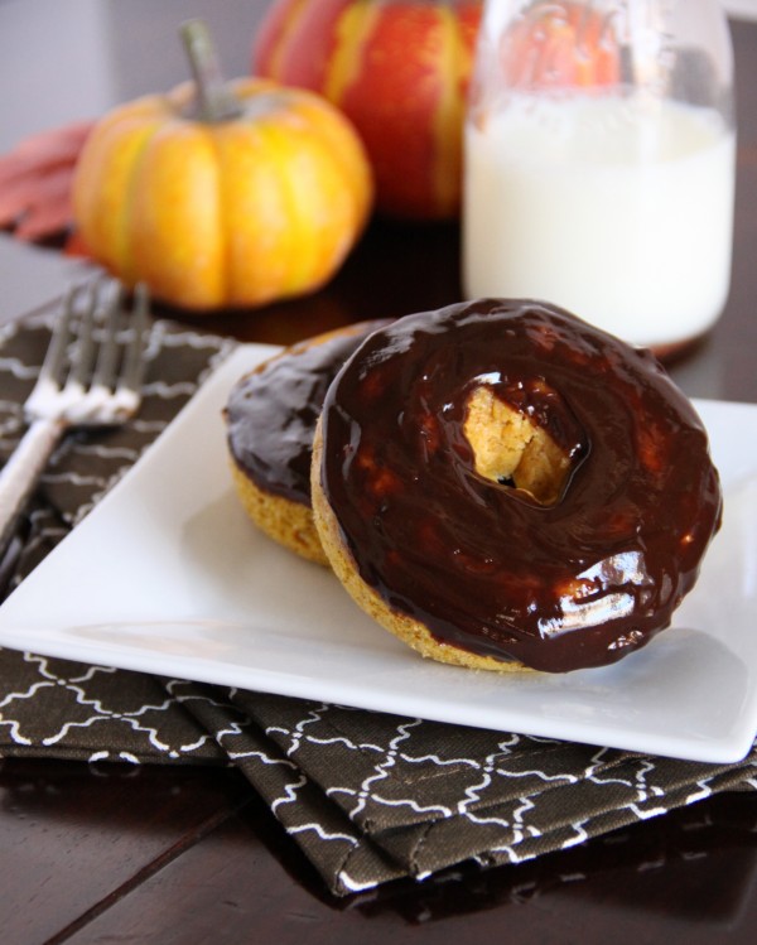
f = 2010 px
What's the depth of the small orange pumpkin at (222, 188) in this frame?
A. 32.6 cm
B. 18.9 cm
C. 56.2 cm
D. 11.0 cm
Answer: C. 56.2 cm
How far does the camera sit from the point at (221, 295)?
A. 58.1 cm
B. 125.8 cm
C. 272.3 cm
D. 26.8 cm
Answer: A. 58.1 cm
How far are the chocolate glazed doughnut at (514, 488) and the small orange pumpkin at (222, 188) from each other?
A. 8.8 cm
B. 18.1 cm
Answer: B. 18.1 cm
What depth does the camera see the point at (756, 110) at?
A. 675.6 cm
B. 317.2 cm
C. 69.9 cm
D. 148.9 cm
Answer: C. 69.9 cm
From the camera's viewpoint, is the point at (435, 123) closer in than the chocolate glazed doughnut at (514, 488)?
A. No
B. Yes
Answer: A. No
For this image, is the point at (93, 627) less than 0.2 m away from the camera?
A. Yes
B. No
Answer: B. No
